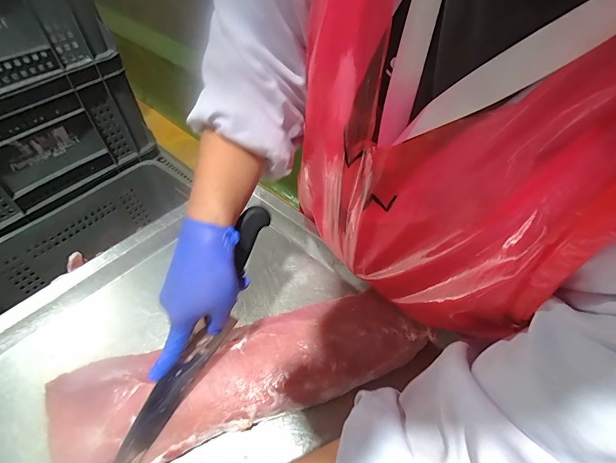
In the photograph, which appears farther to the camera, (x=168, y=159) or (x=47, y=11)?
(x=168, y=159)

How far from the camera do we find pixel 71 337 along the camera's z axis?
48.4cm

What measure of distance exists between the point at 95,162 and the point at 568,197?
3.204 feet

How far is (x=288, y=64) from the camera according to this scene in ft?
1.125

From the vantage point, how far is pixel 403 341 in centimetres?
42.9

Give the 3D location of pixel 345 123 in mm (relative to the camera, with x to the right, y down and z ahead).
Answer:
(32, -91, 282)

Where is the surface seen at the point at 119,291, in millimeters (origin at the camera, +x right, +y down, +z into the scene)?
(-300, 96, 535)

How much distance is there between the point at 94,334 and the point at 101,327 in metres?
0.013

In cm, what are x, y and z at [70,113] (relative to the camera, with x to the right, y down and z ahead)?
(-53.1, -26.3, 75.4)

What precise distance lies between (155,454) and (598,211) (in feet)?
1.495

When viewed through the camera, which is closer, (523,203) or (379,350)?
(523,203)

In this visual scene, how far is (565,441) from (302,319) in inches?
12.11

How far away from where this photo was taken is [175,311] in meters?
0.329

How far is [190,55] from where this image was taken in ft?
7.627

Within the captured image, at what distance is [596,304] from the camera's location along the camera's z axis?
0.583ft

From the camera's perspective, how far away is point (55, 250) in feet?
2.677

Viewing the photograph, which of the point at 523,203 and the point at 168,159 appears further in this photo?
the point at 168,159

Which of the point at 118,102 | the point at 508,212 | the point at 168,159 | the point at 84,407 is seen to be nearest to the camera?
the point at 508,212

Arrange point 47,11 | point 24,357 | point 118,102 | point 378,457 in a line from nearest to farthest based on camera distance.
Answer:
point 378,457 → point 24,357 → point 47,11 → point 118,102

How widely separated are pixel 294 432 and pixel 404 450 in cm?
20.6

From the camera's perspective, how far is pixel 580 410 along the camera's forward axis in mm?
172

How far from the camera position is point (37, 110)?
701 mm

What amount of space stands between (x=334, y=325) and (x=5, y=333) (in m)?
0.462
